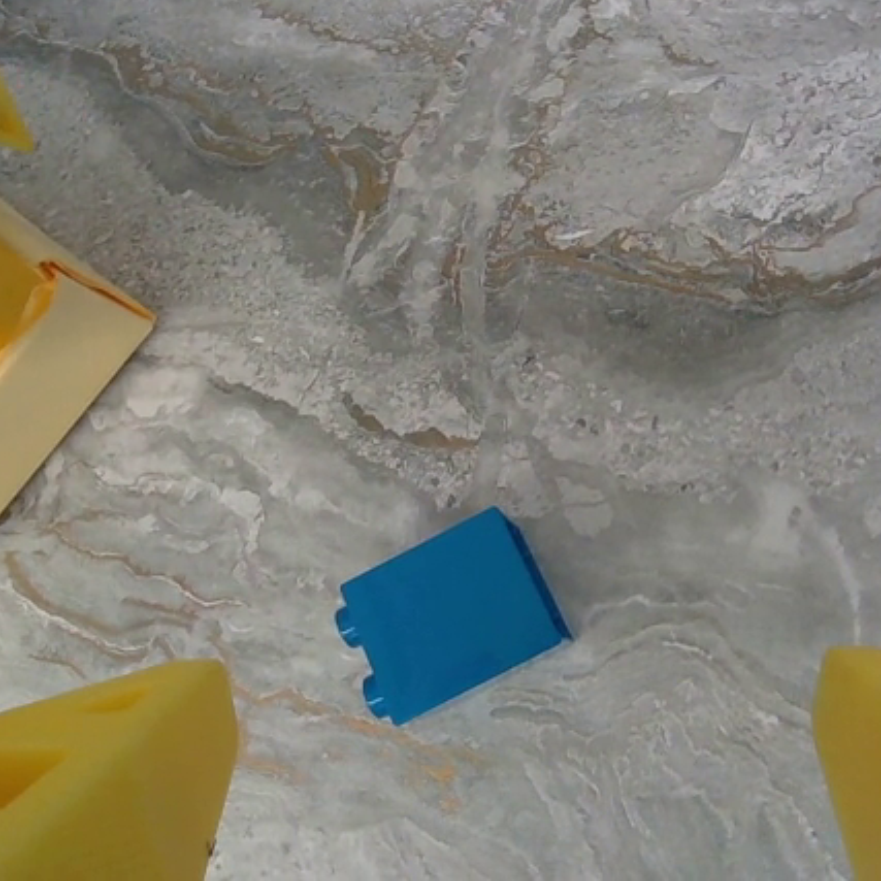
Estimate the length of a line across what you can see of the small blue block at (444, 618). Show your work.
Real span ≈ 3.1 cm
Opposite edges: (410, 549), (478, 686)
Span in pixels = √((478 - 410)² + (686 - 549)²) = 153 px
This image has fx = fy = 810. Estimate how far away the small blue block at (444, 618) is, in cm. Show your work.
Distance = focal length · real span / span in pixels = 810 · 3.1 / 153 = 16.4 cm
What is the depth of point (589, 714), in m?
0.19
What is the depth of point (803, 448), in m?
0.20
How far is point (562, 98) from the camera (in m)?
0.24
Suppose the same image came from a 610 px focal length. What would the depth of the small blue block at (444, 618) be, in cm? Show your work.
Distance = focal length · real span / span in pixels = 610 · 3.1 / 153 = 12.4 cm
